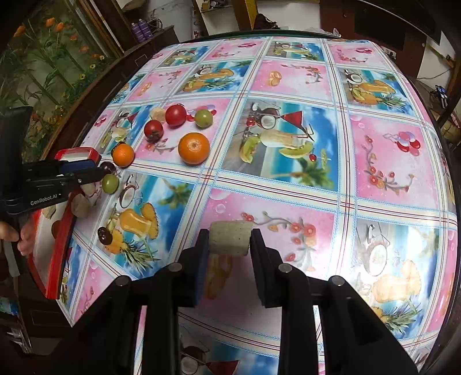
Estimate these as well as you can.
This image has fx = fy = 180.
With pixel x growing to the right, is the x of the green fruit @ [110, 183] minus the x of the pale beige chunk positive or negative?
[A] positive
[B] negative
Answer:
[B] negative
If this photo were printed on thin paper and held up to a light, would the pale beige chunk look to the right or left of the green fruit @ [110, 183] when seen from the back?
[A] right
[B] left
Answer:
[B] left
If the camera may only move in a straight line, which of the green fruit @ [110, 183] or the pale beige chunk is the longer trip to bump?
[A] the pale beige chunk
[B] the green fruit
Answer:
[B] the green fruit
